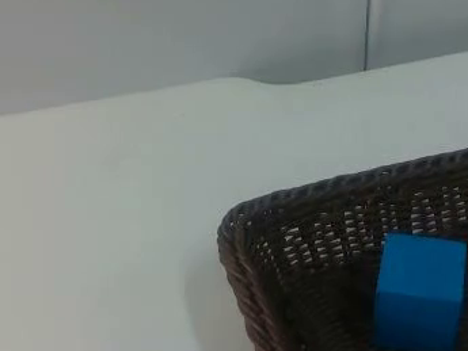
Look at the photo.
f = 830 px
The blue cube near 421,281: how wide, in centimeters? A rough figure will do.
That'd be about 5 cm.
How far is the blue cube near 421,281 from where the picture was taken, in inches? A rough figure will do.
Close to 19 in.
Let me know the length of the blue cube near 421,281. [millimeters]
Probably 69 mm.
